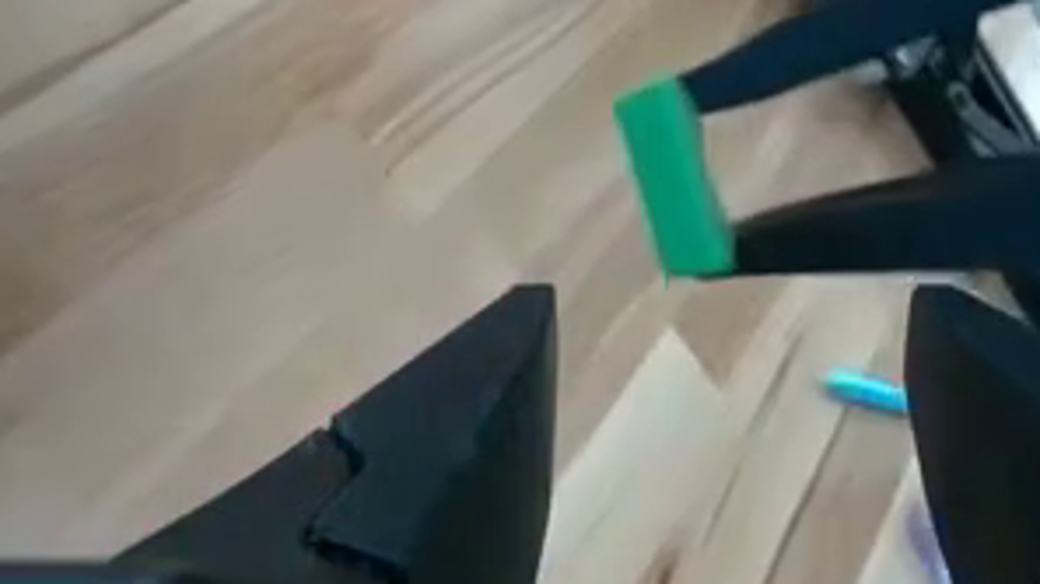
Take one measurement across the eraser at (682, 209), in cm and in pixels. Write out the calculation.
Actual span: about 2.3 cm
Edge pixels: (647, 86), (702, 277)
Span in pixels = sqrt((702 - 647)^2 + (277 - 86)^2) = 199 px
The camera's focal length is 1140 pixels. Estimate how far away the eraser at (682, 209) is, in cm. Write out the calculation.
Distance = focal length * actual span / span in pixels = 1140 * 2.3 / 199 = 13.2 cm
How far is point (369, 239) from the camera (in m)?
0.327
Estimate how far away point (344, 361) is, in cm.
31.1
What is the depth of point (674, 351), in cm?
40.1
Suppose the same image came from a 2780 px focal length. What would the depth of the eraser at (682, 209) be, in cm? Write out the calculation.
Distance = focal length * actual span / span in pixels = 2780 * 2.3 / 199 = 32.1 cm
